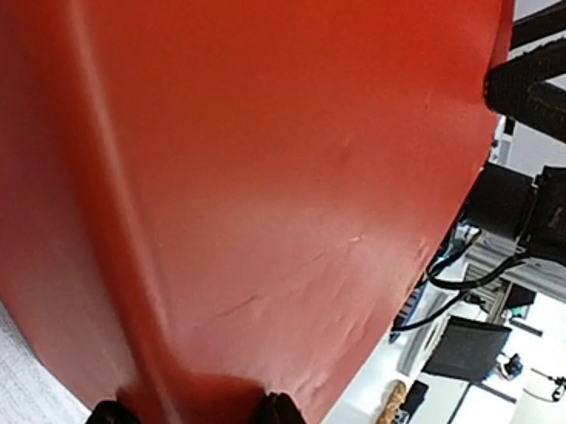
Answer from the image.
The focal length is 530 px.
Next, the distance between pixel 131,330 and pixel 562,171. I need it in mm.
450 mm

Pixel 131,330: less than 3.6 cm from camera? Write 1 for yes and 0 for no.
0

